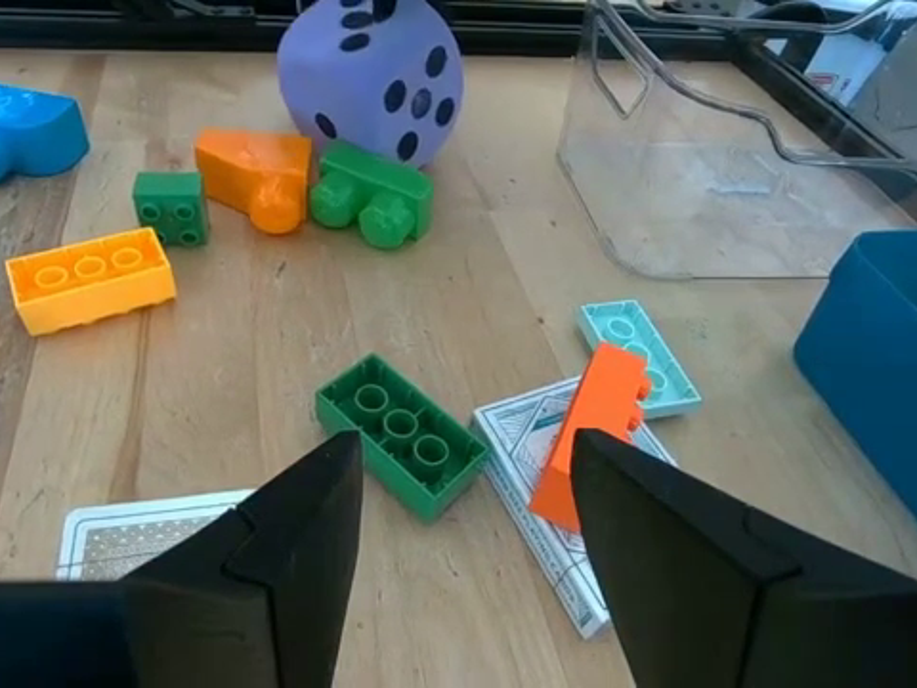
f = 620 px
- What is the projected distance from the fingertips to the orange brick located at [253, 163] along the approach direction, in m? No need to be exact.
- That'd be 0.24 m.
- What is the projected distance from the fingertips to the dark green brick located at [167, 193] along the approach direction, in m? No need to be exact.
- That'd be 0.21 m.
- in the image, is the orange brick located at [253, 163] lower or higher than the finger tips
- The orange brick located at [253, 163] is higher in the image.
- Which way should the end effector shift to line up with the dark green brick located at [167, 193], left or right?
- Left, judging by the image.
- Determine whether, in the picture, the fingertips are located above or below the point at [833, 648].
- In the picture, the fingertips are above the point at [833, 648].
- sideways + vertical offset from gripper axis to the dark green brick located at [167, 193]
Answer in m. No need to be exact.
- Shift 0.13 m left and 0.02 m up.
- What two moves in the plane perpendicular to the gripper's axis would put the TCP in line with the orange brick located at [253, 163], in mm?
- The gripper should go 92 mm left and 33 mm up.
